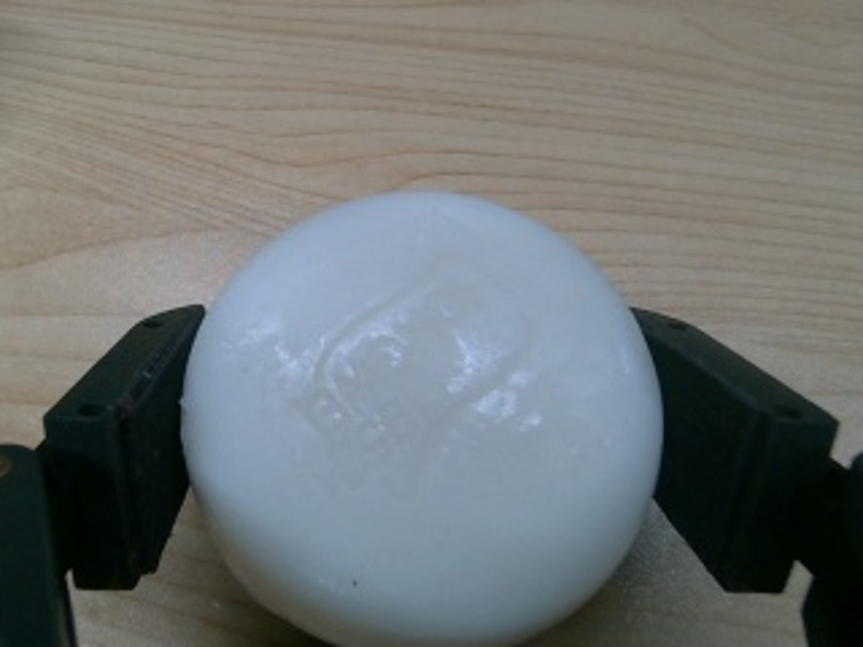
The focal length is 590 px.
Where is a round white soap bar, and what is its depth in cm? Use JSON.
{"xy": [424, 397], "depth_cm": 6.9}
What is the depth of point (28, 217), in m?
0.14
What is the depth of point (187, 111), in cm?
15.1
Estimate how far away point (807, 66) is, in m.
0.15
